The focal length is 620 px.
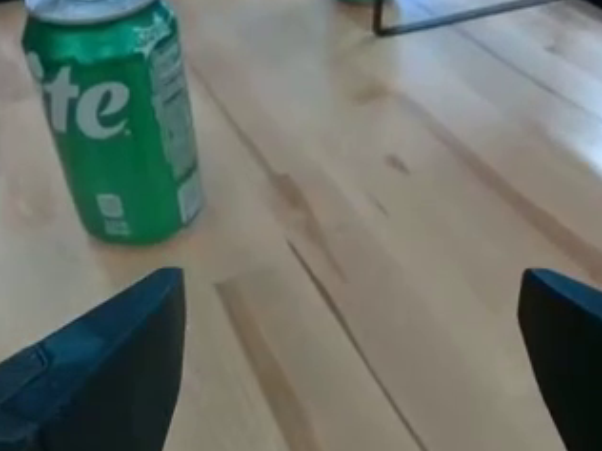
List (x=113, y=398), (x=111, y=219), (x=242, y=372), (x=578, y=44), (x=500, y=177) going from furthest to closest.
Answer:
1. (x=578, y=44)
2. (x=500, y=177)
3. (x=111, y=219)
4. (x=242, y=372)
5. (x=113, y=398)

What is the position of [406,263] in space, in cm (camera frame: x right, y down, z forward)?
(5.2, 1.8, 30.5)

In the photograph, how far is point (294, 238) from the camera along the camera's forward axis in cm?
31.9

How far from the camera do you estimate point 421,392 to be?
0.828ft

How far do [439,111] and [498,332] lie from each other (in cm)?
17.9

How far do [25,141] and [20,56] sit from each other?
0.126 meters

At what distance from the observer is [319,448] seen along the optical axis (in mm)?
236

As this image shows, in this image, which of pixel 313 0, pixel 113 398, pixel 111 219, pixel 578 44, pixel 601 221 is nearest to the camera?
pixel 113 398

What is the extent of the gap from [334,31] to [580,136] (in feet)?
0.701

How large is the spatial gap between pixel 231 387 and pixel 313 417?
3.6 centimetres

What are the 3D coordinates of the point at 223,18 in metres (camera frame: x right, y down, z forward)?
(-0.065, -0.176, 0.520)

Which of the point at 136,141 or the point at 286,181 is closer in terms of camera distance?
the point at 136,141

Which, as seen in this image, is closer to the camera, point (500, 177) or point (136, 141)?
point (136, 141)

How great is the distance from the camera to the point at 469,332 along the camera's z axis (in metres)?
0.273

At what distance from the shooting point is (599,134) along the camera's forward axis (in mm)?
381

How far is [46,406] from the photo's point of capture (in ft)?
0.206

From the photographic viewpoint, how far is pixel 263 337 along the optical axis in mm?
274

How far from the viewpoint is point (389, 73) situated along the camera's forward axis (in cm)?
44.4

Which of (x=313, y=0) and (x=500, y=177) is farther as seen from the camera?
(x=313, y=0)

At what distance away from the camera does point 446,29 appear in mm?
496

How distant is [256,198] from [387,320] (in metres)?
0.107

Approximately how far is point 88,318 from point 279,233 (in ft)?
0.781

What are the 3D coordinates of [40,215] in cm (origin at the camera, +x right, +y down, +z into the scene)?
(-14.0, -0.5, 33.6)
